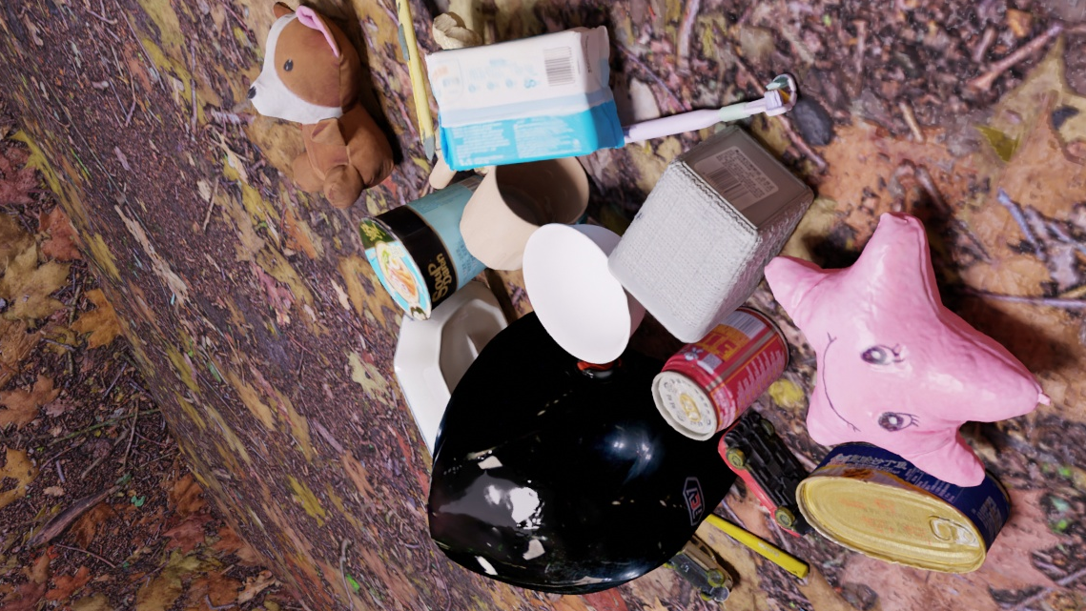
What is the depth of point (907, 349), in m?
0.511
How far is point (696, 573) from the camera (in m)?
0.878
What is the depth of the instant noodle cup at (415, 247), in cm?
82.4
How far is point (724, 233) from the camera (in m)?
0.558
